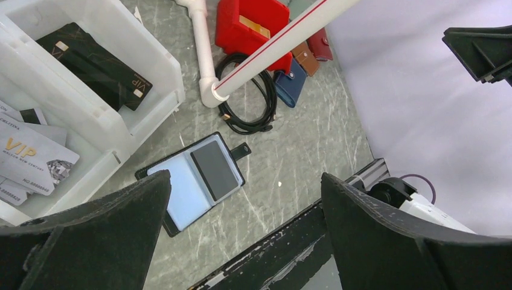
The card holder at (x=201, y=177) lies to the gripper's left.
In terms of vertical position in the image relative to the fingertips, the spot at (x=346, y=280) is further down.
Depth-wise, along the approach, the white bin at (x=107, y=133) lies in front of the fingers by 10.5 cm.
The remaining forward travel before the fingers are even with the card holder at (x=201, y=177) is 13.5 cm.
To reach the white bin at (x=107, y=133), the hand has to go left.
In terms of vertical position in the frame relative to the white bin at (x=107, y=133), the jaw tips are further down.
